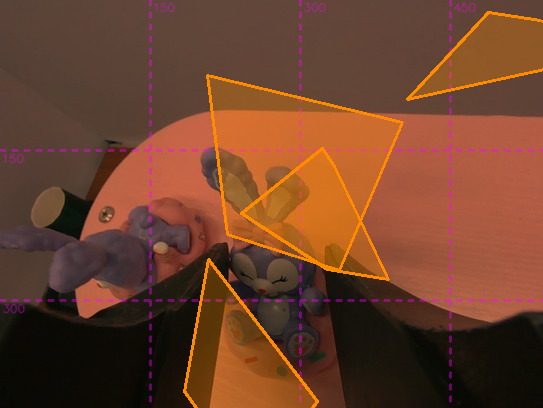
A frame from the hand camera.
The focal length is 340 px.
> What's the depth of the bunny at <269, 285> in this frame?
As far as I can tell, the bunny at <269, 285> is 13.0 centimeters from the camera.
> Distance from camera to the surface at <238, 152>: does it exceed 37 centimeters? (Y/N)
N
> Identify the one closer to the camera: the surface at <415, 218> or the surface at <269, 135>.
Comparing the surface at <415, 218> with the surface at <269, 135>, the nearer to the camera is the surface at <415, 218>.
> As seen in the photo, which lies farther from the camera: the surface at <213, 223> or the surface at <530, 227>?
Of the surface at <213, 223> and the surface at <530, 227>, the camera is farther from the surface at <213, 223>.
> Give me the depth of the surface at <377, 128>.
The distance between the camera and the surface at <377, 128> comes out to 19.2 centimeters.
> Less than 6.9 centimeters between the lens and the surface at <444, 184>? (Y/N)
N
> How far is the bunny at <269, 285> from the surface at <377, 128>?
The real-world distance between the bunny at <269, 285> and the surface at <377, 128> is approximately 11.5 centimeters.
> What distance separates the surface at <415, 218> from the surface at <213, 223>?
Between the surface at <415, 218> and the surface at <213, 223>, the distance is 11.2 centimeters.
